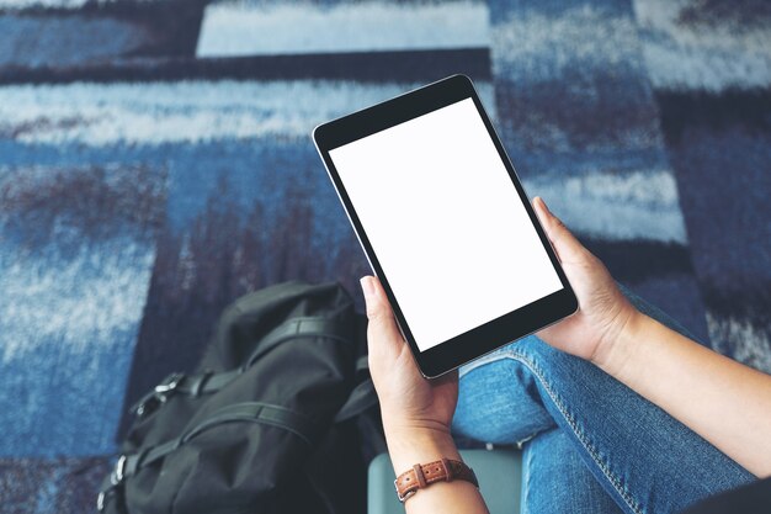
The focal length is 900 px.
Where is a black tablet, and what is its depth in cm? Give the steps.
Location: (444, 223)
Opposite edges: (384, 102), (505, 342)
Span in the image = sqrt((505 - 384)^2 + (342 - 102)^2) = 269 px
Real span ≈ 20.2 cm
Depth = focal length * real span / span in the image = 900 * 20.2 / 269 = 67.6 cm
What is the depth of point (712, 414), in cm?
63.5
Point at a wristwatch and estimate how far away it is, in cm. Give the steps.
Location: (432, 476)
Opposite edges: (394, 485), (473, 470)
Span in the image = sqrt((473 - 394)^2 + (485 - 470)^2) = 80 px
Real span ≈ 5.6 cm
Depth = focal length * real span / span in the image = 900 * 5.6 / 80 = 63.0 cm
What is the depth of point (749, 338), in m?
0.997
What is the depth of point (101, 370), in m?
1.002
